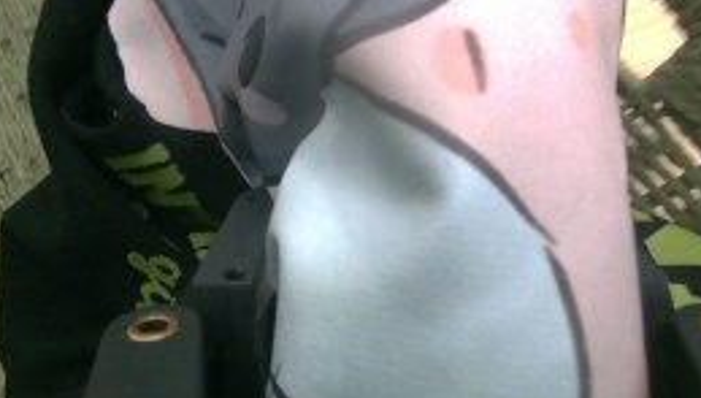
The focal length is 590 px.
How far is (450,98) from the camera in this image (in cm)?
5.9

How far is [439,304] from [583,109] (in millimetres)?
25

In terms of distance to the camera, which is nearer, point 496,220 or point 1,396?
point 496,220

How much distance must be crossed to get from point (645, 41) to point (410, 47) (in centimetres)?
29.0

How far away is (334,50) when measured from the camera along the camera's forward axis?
6.5 centimetres

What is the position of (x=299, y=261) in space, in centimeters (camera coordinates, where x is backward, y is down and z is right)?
(-6.6, 0.7, -0.6)

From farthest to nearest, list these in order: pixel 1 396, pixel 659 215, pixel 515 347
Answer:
pixel 659 215
pixel 1 396
pixel 515 347

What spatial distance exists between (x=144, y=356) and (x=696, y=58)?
170 mm

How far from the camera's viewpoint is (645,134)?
19.9 centimetres

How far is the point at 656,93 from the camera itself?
0.186 metres

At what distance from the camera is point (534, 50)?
6.0 cm

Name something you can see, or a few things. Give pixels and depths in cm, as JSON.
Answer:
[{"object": "printed cloth", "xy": [453, 272], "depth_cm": 5.8}]

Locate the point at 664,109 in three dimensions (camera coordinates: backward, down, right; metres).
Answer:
(-0.187, -0.029, 0.101)

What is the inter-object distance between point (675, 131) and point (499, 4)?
0.515 ft

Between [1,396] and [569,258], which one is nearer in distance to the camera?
[569,258]

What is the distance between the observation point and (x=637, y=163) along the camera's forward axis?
21.0 cm

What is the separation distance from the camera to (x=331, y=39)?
6.6cm

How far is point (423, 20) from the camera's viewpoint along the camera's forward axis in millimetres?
61
